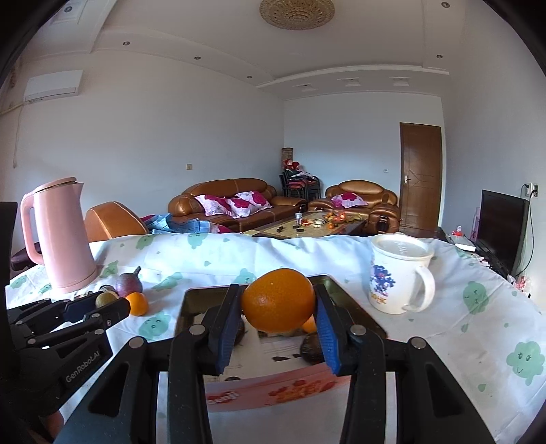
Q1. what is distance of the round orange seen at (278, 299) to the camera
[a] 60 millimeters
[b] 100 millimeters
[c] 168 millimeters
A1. [b] 100 millimeters

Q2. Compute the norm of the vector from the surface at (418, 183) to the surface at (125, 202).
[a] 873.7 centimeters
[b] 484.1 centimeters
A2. [b] 484.1 centimeters

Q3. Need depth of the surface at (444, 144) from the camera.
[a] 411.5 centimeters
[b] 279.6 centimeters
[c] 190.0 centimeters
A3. [b] 279.6 centimeters

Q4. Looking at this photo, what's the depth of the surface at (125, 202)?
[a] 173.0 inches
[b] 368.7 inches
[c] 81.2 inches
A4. [c] 81.2 inches

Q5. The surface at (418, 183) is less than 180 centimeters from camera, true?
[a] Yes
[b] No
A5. [b] No

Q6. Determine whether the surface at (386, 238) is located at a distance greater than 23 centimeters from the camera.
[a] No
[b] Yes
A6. [b] Yes

